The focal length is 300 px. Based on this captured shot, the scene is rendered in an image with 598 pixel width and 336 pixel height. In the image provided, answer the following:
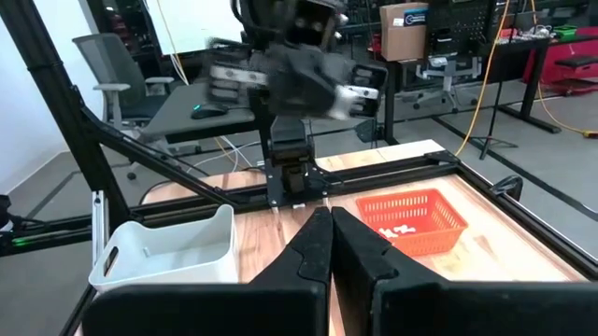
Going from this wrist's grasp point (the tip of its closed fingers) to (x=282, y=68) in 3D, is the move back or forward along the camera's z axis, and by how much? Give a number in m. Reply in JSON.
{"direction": "forward", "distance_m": 0.150}

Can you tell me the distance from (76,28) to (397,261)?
3657mm

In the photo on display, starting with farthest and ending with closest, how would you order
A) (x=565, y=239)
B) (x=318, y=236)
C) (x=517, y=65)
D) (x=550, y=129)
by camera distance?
(x=517, y=65) → (x=550, y=129) → (x=565, y=239) → (x=318, y=236)

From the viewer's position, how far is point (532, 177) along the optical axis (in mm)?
2063

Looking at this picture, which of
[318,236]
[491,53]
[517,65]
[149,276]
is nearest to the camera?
[318,236]

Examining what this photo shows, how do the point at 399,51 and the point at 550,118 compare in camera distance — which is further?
the point at 550,118

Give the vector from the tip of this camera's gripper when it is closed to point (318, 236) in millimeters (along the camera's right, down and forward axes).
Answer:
(-7, 0, -30)

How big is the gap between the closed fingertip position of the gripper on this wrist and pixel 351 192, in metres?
0.56

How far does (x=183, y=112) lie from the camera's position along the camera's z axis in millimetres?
1076

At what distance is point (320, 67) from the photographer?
0.890 ft

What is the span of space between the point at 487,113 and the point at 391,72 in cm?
128.4

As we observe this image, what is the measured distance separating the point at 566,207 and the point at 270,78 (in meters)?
2.20

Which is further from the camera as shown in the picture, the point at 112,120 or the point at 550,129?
the point at 550,129

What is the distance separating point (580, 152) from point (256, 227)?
2.78 metres

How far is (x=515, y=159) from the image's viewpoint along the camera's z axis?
7.532 ft

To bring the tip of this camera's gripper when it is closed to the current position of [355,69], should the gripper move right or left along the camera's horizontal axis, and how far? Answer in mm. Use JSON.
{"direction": "right", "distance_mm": 43}

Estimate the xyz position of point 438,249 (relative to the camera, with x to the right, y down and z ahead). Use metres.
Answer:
(0.213, 0.131, 0.479)

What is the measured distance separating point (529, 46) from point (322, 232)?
2892mm

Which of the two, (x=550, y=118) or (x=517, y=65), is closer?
(x=550, y=118)

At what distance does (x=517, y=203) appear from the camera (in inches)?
21.68

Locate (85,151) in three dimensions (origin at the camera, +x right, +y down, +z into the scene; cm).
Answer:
(-38.0, -2.8, 51.9)

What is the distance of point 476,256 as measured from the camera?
1.558 feet

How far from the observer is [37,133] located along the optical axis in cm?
279.6

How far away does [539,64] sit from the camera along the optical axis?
2.63 metres

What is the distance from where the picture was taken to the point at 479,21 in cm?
201.3

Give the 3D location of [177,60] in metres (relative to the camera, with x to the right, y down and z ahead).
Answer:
(-1.154, -0.979, 2.735)

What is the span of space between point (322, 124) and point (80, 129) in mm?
2827
